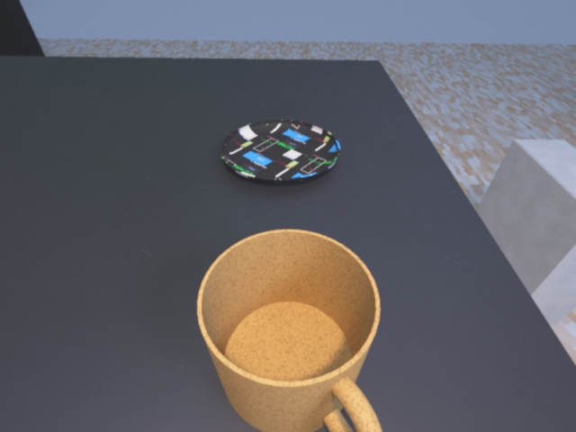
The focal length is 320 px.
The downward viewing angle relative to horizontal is 41 degrees.
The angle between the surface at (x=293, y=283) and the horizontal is 89 degrees.
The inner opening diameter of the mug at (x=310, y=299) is 9cm.
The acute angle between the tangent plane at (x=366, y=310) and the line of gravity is 1 degree.
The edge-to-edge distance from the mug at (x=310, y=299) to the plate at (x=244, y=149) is 14cm.
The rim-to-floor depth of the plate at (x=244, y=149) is 1cm.
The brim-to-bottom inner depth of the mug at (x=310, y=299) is 7cm.
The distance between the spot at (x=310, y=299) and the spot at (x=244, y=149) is 24cm.
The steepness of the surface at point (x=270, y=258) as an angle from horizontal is 89 degrees.
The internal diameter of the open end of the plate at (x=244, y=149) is 14cm.
